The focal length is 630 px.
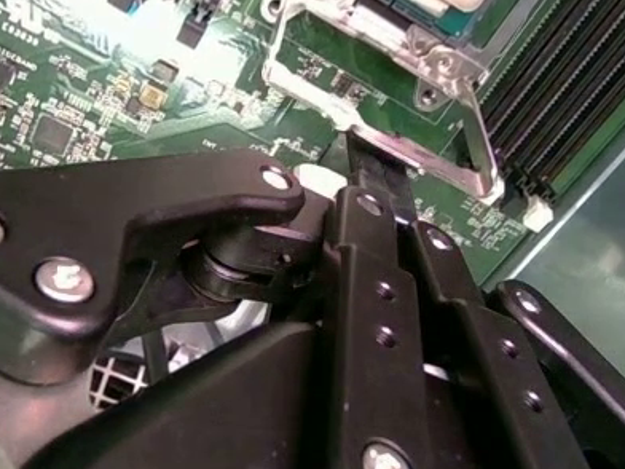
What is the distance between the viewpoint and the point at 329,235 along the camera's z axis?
0.370 feet

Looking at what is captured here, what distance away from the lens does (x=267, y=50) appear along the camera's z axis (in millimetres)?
193

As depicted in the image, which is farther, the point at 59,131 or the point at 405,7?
the point at 59,131

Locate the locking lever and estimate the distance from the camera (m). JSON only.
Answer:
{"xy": [487, 144], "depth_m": 0.190}

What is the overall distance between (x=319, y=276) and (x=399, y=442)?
0.04m

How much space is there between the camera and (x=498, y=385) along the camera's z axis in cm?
8.6

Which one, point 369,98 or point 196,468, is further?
point 369,98

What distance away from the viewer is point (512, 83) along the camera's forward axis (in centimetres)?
19.7

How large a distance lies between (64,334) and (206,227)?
0.04 meters

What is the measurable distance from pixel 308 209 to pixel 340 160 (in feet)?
0.11

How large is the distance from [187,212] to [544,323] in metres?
0.07

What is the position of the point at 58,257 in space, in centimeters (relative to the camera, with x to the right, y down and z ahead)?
(-2.9, 0.3, 7.2)

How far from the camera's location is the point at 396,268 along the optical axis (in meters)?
0.10

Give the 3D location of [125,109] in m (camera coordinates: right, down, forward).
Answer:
(-0.061, -0.041, 0.202)

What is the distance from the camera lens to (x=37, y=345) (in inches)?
2.58

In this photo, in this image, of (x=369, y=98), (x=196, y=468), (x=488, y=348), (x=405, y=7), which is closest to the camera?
(x=196, y=468)

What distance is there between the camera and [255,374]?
7.7 cm

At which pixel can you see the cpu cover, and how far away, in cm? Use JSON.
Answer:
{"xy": [303, 93], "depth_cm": 19.5}

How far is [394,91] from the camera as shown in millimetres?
201
